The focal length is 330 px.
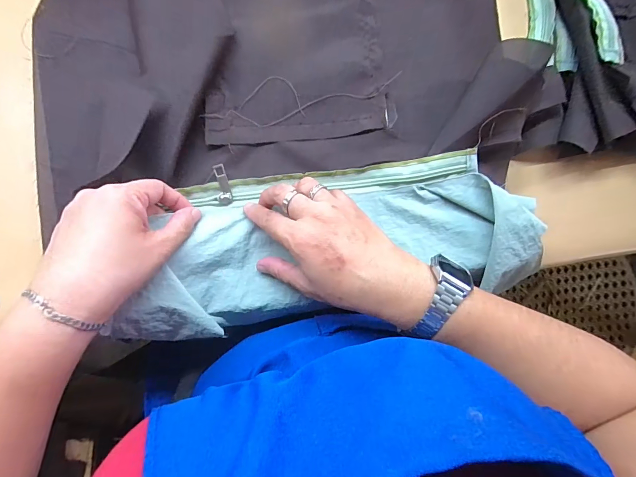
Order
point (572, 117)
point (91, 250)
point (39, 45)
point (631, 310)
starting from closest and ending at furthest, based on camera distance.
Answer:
1. point (91, 250)
2. point (39, 45)
3. point (572, 117)
4. point (631, 310)

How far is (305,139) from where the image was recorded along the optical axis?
0.321 m

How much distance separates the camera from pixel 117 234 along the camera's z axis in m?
0.226

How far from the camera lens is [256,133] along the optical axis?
12.35 inches

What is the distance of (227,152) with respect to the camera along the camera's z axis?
31.1cm

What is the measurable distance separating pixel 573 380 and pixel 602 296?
72.2 centimetres

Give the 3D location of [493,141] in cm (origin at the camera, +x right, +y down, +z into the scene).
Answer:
(16.7, -9.2, 31.5)

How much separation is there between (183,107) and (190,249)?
0.124 meters

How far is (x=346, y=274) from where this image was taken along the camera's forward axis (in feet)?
0.805

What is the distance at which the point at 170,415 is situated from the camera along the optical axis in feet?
0.657

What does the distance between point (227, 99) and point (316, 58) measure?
0.311 feet

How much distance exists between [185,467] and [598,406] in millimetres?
264

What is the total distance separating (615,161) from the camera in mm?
368

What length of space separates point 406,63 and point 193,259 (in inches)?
10.98

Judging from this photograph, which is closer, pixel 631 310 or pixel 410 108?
pixel 410 108

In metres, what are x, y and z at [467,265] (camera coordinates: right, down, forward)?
(0.146, 0.026, 0.324)

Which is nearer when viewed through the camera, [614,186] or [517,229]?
[517,229]

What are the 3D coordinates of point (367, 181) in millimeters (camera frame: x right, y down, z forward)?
(48, -55, 319)

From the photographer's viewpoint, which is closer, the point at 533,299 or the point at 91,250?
the point at 91,250

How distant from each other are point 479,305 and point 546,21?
0.338 metres

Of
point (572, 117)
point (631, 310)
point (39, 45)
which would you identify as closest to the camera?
point (39, 45)

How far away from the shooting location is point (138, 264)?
234 millimetres

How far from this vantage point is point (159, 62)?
29.6 centimetres
